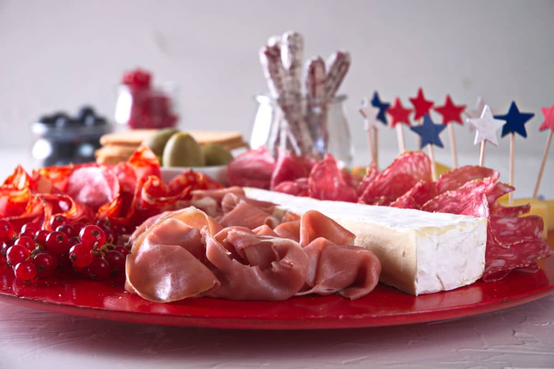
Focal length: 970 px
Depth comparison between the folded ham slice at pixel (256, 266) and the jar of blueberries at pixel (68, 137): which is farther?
the jar of blueberries
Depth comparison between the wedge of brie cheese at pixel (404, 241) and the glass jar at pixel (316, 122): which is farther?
the glass jar
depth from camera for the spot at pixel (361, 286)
about 45.2 cm
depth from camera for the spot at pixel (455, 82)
about 113.4 cm
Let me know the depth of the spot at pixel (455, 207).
about 49.4 cm
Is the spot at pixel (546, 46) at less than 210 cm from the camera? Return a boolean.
true
